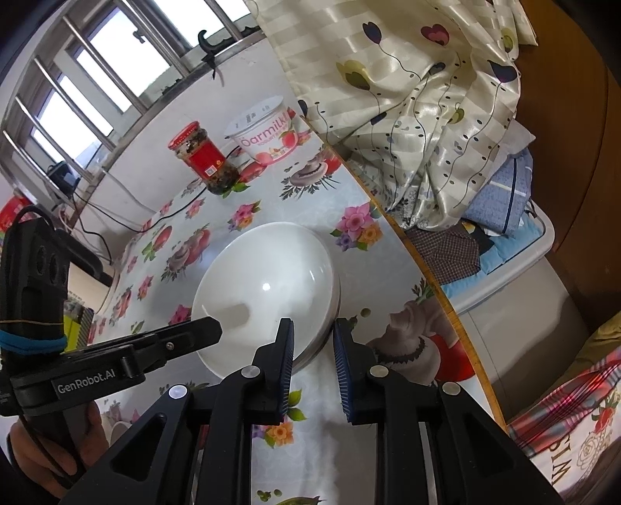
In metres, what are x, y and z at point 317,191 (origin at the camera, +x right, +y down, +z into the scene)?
(0.009, -0.087, 0.278)

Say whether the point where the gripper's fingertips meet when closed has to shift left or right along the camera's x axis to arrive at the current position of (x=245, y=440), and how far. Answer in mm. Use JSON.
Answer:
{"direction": "left", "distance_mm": 20}

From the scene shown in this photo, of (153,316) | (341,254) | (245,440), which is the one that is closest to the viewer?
(245,440)

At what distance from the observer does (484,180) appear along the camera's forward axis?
0.306 meters

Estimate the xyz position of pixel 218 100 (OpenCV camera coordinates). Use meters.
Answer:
(-0.210, -0.376, 0.425)

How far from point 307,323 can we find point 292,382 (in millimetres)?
58

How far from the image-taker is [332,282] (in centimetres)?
13.2

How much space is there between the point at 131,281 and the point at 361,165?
568 millimetres

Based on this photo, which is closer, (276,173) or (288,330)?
(288,330)

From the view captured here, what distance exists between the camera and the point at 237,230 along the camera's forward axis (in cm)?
31.2

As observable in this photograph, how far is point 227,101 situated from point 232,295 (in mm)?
489

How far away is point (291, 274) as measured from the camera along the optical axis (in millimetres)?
177

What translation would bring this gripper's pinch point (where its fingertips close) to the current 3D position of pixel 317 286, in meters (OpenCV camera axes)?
(0.004, -0.021, 0.029)

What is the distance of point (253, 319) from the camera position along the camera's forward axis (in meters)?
0.179

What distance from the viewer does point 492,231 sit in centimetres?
42.4

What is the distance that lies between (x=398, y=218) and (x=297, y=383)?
1.203 feet

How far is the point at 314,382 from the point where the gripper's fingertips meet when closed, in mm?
64

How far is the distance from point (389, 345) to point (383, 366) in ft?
0.268

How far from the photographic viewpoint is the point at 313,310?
0.155m

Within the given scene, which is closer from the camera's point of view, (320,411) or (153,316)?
(320,411)

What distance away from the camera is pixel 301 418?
153 mm

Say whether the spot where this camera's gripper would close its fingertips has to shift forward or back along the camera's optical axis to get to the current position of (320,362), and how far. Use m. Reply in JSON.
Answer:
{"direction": "forward", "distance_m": 0.042}

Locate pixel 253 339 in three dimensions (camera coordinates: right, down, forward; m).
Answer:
(-0.042, 0.056, 0.168)

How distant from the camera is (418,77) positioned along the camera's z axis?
27.0 cm

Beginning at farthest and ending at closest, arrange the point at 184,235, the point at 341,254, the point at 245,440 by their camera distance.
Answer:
1. the point at 184,235
2. the point at 341,254
3. the point at 245,440

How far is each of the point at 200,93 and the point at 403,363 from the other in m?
0.609

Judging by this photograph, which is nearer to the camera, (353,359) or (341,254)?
(353,359)
